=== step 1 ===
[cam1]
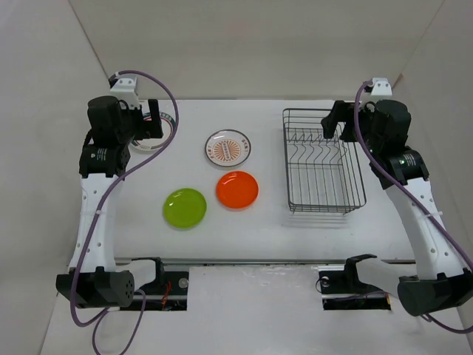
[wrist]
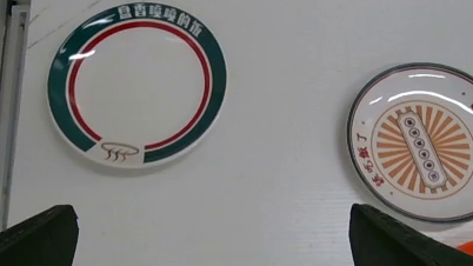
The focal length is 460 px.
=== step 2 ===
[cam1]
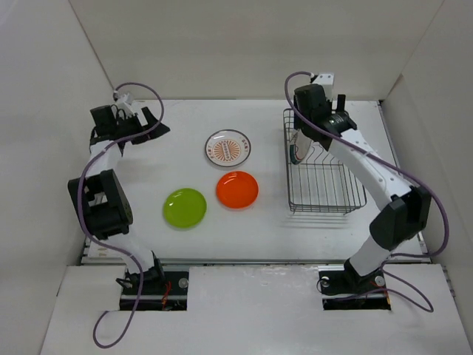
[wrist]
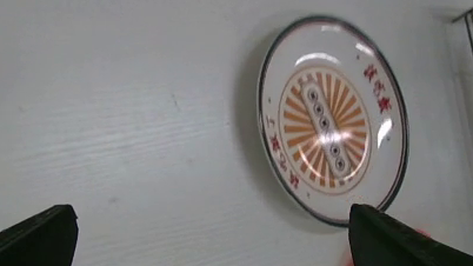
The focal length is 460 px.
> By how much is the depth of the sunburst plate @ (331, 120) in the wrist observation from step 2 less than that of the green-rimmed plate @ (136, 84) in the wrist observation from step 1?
12.4 cm.
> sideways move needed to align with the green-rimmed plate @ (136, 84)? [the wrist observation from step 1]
Left: 9.6 cm.
